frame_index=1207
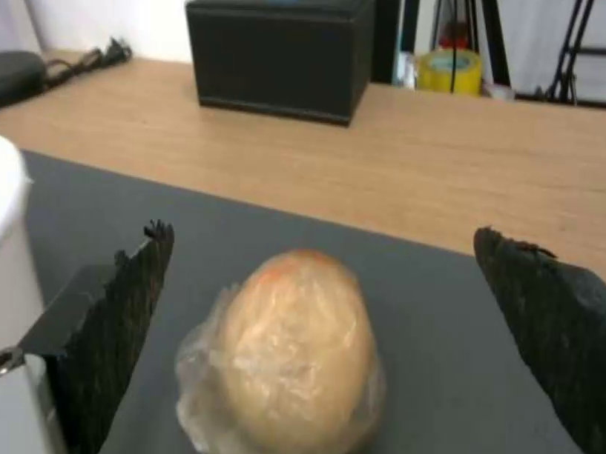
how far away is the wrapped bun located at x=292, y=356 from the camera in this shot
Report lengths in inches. 6.0
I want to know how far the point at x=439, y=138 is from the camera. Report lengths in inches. 15.4
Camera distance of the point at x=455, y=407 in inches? 7.3
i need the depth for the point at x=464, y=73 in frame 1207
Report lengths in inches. 27.7
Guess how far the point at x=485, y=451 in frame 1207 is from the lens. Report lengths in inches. 6.7
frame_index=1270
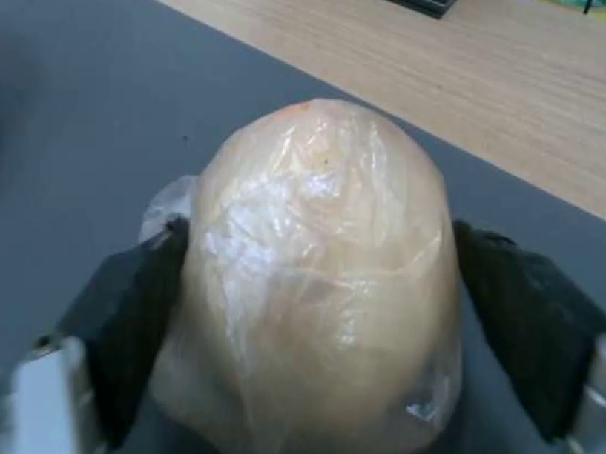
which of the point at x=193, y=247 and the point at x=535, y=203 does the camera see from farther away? point at x=535, y=203
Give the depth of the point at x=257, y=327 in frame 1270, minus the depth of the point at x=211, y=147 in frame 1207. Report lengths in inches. -11.7
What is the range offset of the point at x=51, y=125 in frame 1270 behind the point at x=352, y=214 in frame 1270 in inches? 2.8
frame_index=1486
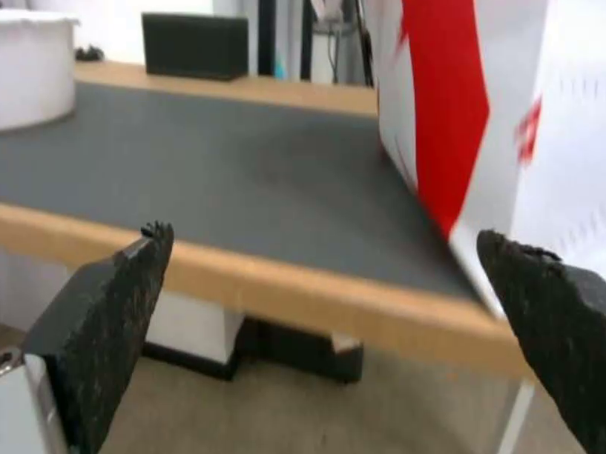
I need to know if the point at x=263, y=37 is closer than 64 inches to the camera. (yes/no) Yes.
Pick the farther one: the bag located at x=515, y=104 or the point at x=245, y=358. point at x=245, y=358
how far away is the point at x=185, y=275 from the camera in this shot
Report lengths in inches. 9.1
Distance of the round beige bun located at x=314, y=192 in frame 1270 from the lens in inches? 4.1
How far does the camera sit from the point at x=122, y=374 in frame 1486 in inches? 3.7
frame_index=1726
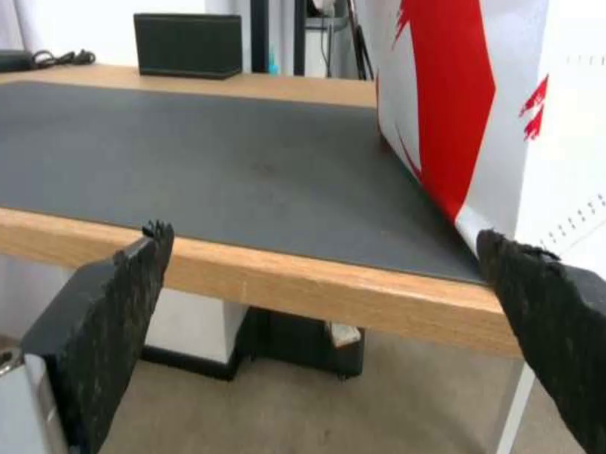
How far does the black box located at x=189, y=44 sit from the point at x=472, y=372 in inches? 50.2
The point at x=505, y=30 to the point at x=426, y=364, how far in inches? 52.9
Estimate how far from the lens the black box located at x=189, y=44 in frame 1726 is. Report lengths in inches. 29.5
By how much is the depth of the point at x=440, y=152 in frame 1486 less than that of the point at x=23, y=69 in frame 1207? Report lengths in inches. 11.8
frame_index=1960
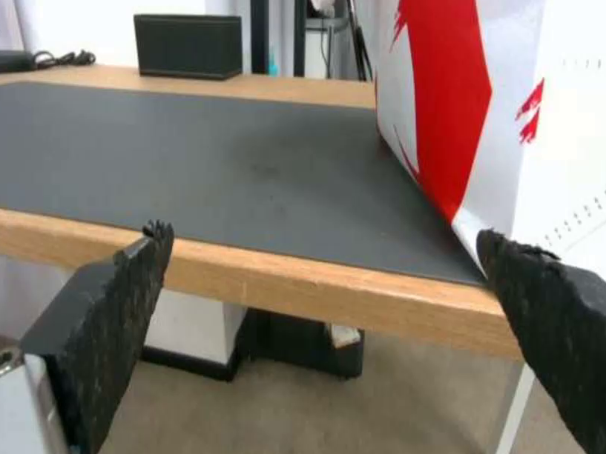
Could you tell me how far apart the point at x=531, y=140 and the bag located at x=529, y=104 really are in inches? 0.5
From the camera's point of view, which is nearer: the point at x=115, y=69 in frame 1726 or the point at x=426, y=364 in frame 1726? point at x=115, y=69 in frame 1726
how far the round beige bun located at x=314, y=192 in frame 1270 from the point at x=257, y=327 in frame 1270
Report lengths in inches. 1.3
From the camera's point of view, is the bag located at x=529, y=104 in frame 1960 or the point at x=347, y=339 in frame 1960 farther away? point at x=347, y=339 in frame 1960
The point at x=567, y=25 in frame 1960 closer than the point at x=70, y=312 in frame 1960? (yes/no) No.
